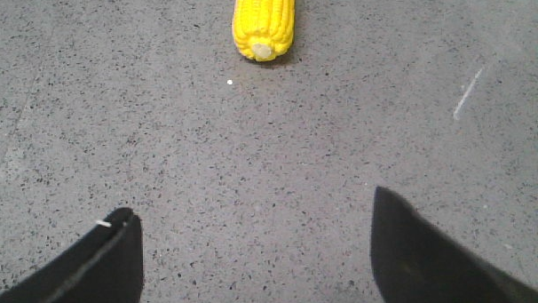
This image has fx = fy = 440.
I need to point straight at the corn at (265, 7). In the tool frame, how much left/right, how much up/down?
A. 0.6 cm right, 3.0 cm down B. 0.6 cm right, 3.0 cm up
B
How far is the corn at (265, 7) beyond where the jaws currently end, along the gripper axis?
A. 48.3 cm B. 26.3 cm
B
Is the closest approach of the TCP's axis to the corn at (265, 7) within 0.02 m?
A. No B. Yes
A
